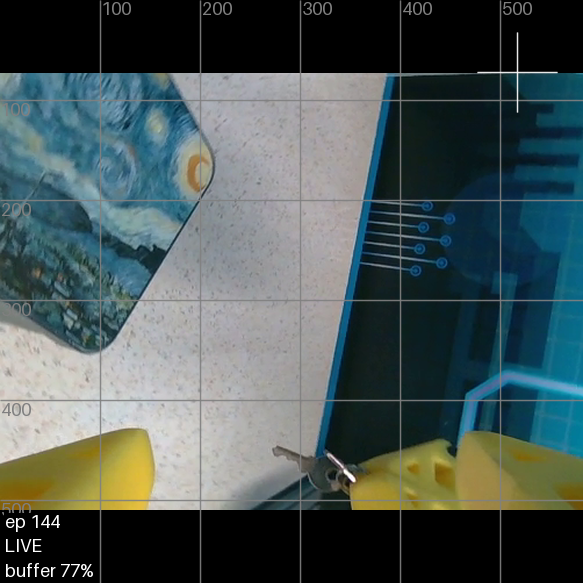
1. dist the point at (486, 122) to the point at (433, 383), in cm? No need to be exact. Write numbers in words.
forty-three centimetres
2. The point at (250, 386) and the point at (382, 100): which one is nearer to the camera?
the point at (250, 386)
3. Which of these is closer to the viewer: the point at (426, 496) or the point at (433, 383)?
the point at (426, 496)
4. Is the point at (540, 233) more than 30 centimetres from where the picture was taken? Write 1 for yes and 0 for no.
1
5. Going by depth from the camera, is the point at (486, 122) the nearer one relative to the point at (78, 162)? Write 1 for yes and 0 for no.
0
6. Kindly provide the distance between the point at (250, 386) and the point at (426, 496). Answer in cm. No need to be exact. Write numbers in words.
thirty-five centimetres
